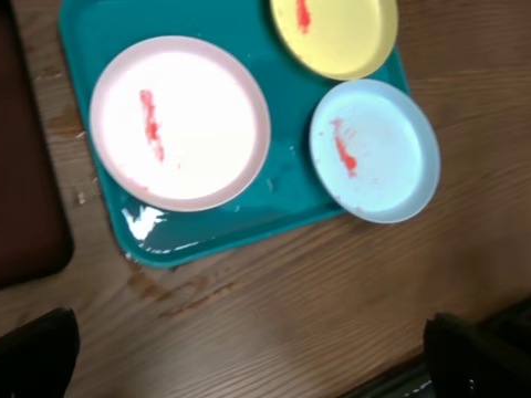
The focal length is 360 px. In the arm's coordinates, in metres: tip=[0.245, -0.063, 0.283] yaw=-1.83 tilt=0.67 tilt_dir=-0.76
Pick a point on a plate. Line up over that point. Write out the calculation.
Plate: at (375, 153)
Spot straight below the gripper: (151, 265)
Error right in the image ≈ 0.279 m
Error up in the image ≈ 0.141 m
Image right, in the arm's axes = (cos(yaw), sin(yaw)) = (cos(-1.83), sin(-1.83)) = (-0.256, -0.967)
Image up, in the arm's axes = (-sin(yaw), cos(yaw)) = (0.967, -0.256)
Move = error right · image right + error up · image up = 0.279 · (-0.256, -0.967) + 0.141 · (0.967, -0.256) = (0.065, -0.306) m
Goal = tip + move = (0.245, -0.063) + (0.065, -0.306) = (0.310, -0.369) m
Distance to move = √(0.065² + (-0.306)²) = 0.313 m
Already lined up (within 0.02 m)? 0.313 ≥ 0.02, so no
